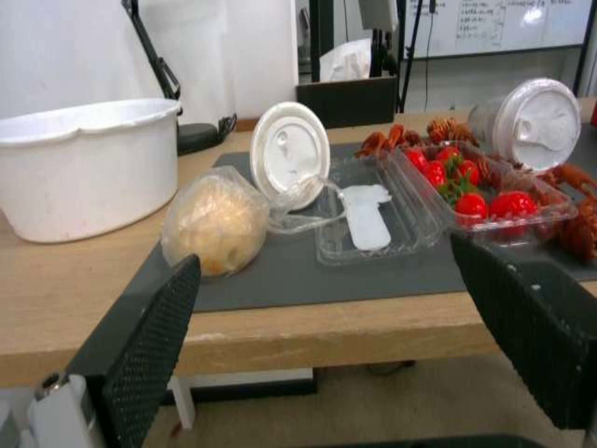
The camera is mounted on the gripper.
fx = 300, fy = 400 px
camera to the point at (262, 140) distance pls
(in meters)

About 0.327 m

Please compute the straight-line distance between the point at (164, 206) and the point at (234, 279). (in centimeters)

About 20.0 cm

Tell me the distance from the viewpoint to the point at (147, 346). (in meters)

About 0.081 m

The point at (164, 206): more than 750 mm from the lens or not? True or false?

False

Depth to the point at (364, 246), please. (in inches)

About 10.6 in

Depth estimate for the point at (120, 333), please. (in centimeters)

About 7.6 cm

